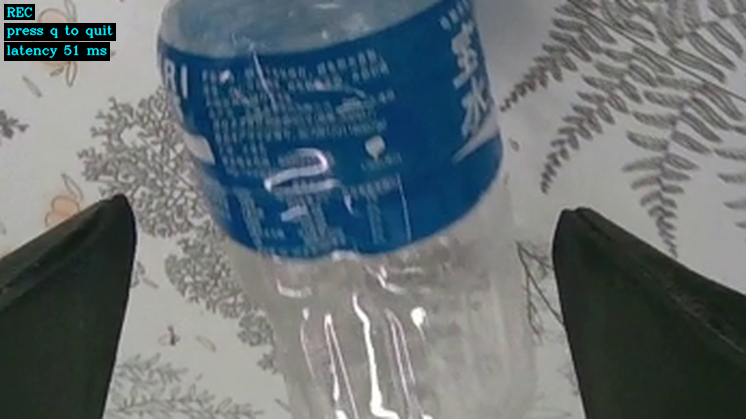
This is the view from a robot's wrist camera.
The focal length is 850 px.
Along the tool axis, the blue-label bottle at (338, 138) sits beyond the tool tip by 0.5 inches.
